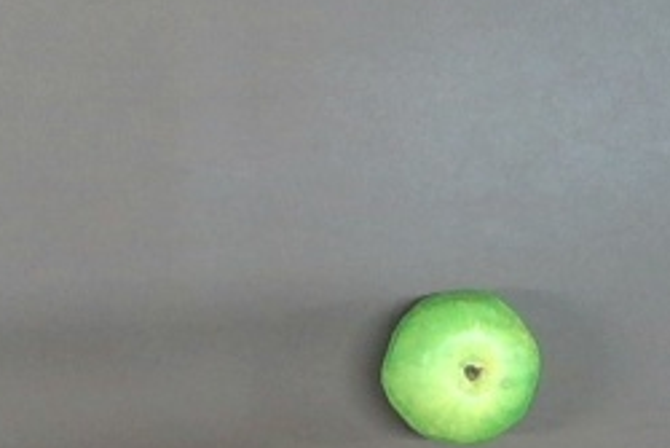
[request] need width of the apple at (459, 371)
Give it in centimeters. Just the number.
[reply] 7.6
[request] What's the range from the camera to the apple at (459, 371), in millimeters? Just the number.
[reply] 496
